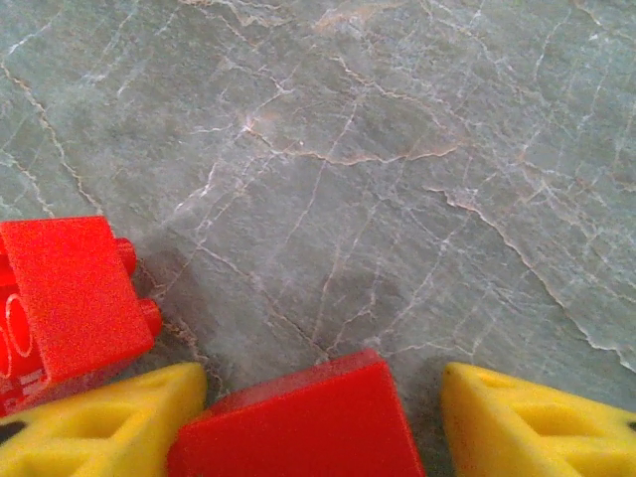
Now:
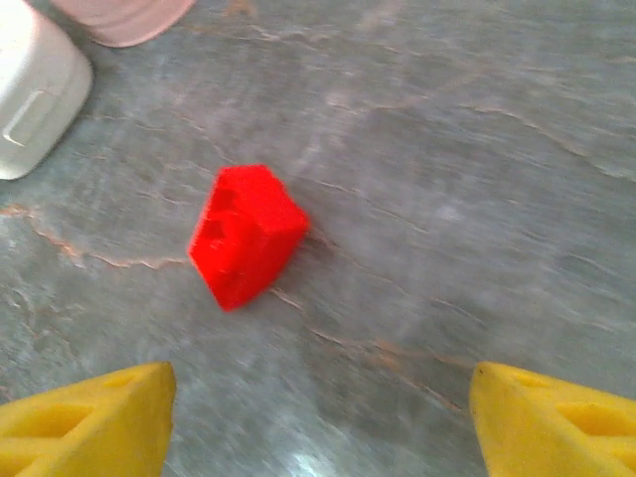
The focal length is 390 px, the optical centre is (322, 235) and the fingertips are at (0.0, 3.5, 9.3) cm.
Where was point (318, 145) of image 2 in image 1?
[213, 188]
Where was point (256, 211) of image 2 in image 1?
[42, 331]
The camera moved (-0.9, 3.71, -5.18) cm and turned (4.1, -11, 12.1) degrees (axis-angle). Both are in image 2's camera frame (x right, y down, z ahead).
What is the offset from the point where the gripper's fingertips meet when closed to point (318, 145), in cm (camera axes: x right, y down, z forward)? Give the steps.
Match in image 1: (213, 188)
Lens distortion: small
Corrected for the turn = (213, 188) rotated by (-4.1, 11, -12.1) degrees = (286, 232)
Parallax in y = 232 - 145 = 87 px
Pixels from centre = 232 - 235 = -3 px
Depth = (focal length * move down - pixels from centre * move ahead) / parallax = (390 * 3.71 - (-3) * (-5.18)) / 87 = (1446.9 - 15.54) / 87 = 1431.36 / 87 = 16.5 cm
Right of the camera = (x - centre x) * depth / focal length = (318 - 322) * 16.5 / 390 = -0.2 cm
Down from the camera = (y - centre y) * depth / focal length = (145 - 235) * 16.5 / 390 = -3.8 cm
From the fingertips = (right, down, depth) - fingertips = (-0.2, -3.8, 16.5) - (0.0, 3.5, 9.3) = (-0.2, -7.3, 7.2) cm
If I closed now, would that point be between the fingertips? no
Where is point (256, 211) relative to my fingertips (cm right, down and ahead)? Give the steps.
Match in image 1: (42, 331)
Lens distortion: small
Corrected for the turn = (42, 331) rotated by (-4.1, 11, -12.1) degrees = (163, 395)
Parallax in y = 395 - 211 = 184 px
Pixels from centre = 395 - 235 = 160 px
Depth = (focal length * move down - pixels from centre * move ahead) / parallax = (390 * 3.71 - 160 * (-5.18)) / 184 = (1446.9 - (-828.8)) / 184 = 2275.7 / 184 = 12.4 cm
Right of the camera = (x - centre x) * depth / focal length = (256 - 322) * 12.4 / 390 = -2.1 cm
Down from the camera = (y - centre y) * depth / focal length = (211 - 235) * 12.4 / 390 = -0.8 cm
From the fingertips = (right, down, depth) - fingertips = (-2.1, -0.8, 12.4) - (0.0, 3.5, 9.3) = (-2.1, -4.3, 3.1) cm
If I closed now, would that point be between the fingertips? no
